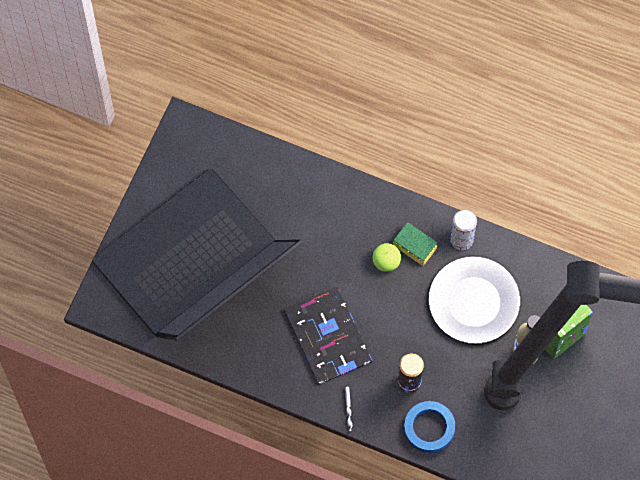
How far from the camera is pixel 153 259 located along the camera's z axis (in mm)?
5392

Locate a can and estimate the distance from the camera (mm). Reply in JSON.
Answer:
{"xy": [410, 373], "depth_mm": 5171}

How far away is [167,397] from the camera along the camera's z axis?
19.936 feet

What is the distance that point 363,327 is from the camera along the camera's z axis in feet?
17.547

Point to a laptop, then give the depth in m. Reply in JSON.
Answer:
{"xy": [190, 257], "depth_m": 5.394}

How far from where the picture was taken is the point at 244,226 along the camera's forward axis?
17.781 ft

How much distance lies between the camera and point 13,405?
19.911 feet

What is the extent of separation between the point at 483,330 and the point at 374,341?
249mm

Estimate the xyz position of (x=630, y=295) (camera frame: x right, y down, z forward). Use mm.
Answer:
(607, 108, 4595)

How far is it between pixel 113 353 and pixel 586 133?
55.08 inches

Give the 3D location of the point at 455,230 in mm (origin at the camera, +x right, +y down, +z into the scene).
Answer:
(306, -21, 5313)

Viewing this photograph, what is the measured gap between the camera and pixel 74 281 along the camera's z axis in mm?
6185

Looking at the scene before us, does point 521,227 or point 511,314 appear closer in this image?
point 511,314

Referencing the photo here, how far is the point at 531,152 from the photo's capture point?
631.2 cm

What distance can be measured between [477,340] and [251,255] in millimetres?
553

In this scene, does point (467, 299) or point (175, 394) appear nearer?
point (467, 299)

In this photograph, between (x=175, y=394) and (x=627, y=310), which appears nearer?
(x=627, y=310)

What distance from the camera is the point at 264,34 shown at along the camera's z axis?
6.431m

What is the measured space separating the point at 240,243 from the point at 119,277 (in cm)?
28.8
